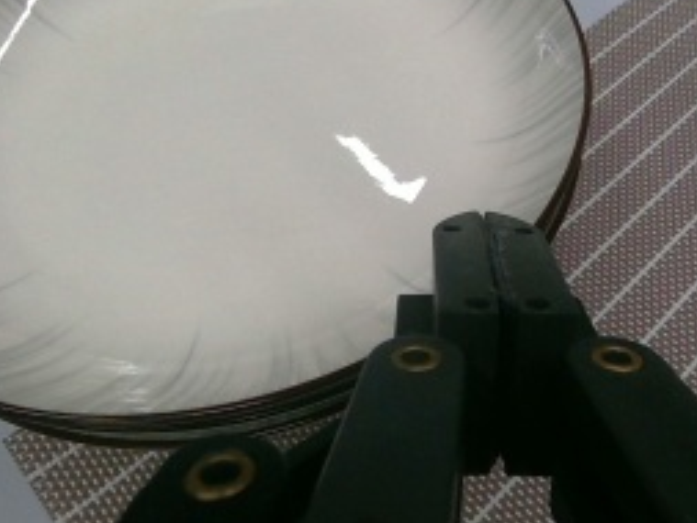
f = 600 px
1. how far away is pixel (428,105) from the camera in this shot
~7.2 inches
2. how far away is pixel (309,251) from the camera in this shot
~6.6 inches
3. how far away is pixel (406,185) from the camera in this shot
~6.8 inches
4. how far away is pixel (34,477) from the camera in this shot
~5.8 inches
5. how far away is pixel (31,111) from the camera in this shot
~7.8 inches
